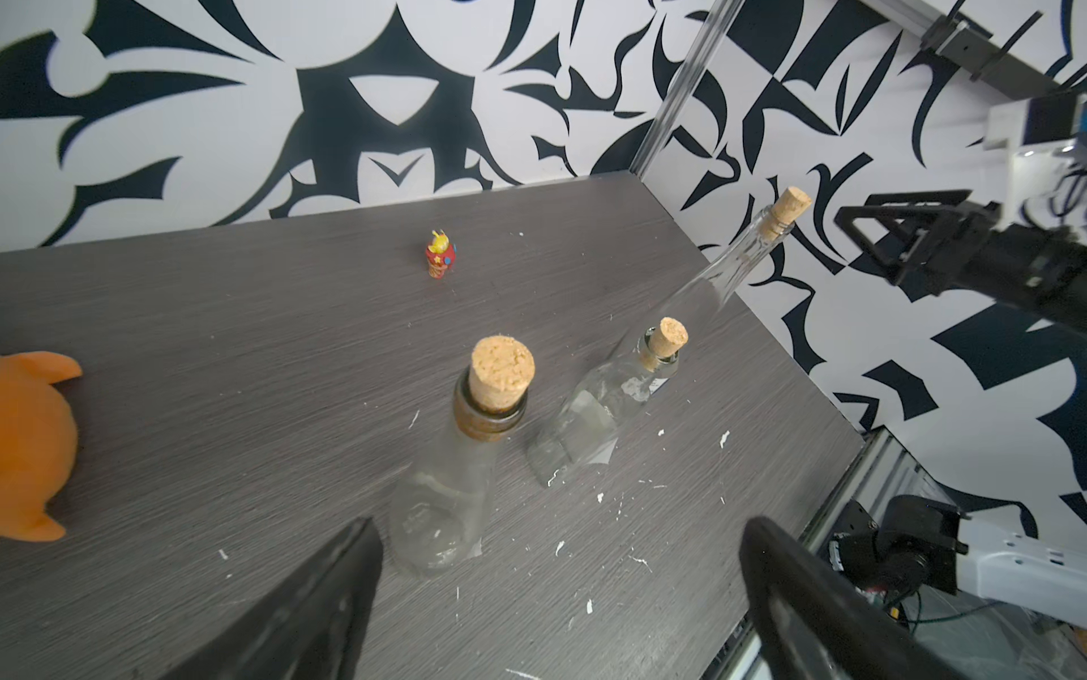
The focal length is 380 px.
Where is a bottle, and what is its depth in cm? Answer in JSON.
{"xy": [575, 440], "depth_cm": 36.0}
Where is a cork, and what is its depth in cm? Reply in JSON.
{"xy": [488, 386], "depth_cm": 13.9}
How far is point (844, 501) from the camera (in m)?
0.575
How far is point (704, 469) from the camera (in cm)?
53.9
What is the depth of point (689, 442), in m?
0.555
